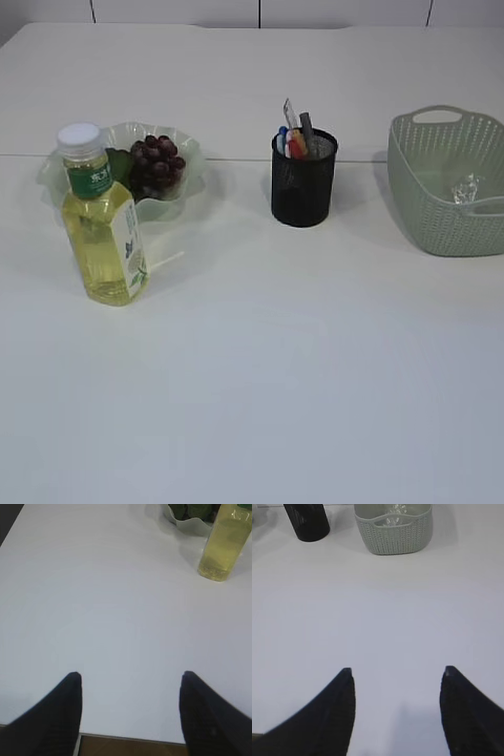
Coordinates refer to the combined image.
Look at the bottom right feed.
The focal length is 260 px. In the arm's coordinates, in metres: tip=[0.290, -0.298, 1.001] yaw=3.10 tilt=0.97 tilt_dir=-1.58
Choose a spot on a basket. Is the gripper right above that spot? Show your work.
Basket: at (393, 531)
Spot straight below the gripper: (402, 739)
Error right in the picture: about -0.007 m
Error up in the picture: about 0.351 m
Picture right, in the arm's axes = (cos(yaw), sin(yaw)) = (cos(3.10), sin(3.10)) = (-0.999, 0.042)
Picture up, in the arm's axes = (-sin(yaw), cos(yaw)) = (-0.042, -0.999)
Move = error right * picture right + error up * picture up = -0.007 * (-0.999, 0.042) + 0.351 * (-0.042, -0.999) = (-0.008, -0.351) m
Goal = tip + move = (0.290, -0.298) + (-0.008, -0.351) = (0.282, -0.649) m
Length of the move = sqrt((-0.008)^2 + (-0.351)^2) = 0.351 m
Lined up (within 0.02 m)? 0.351 >= 0.02, so no
